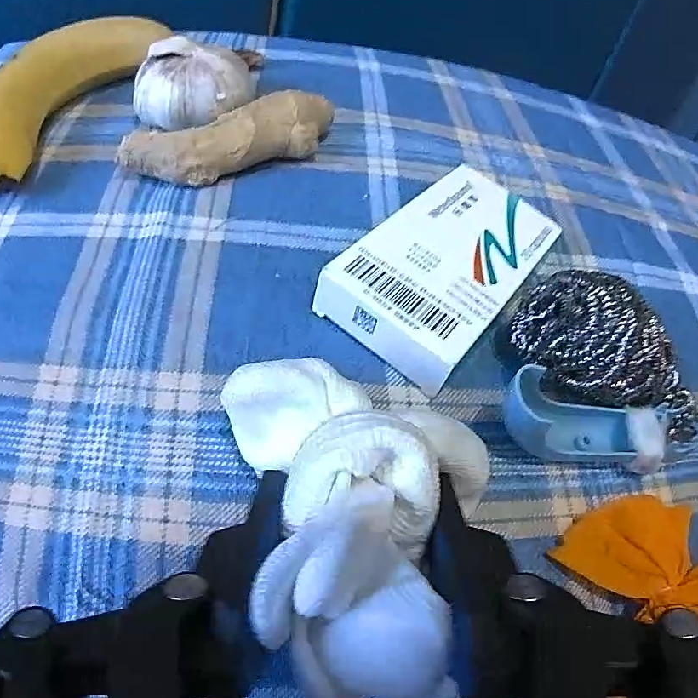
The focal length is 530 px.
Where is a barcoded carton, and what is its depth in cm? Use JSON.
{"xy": [417, 289], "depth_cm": 15.8}
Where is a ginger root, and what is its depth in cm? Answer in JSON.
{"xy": [280, 124], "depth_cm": 19.6}
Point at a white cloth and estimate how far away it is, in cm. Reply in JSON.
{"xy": [341, 589], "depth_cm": 8.0}
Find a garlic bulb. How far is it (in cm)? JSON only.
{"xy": [185, 82], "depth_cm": 19.0}
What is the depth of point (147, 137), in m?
0.179
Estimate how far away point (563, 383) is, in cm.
15.1
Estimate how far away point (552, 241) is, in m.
0.187
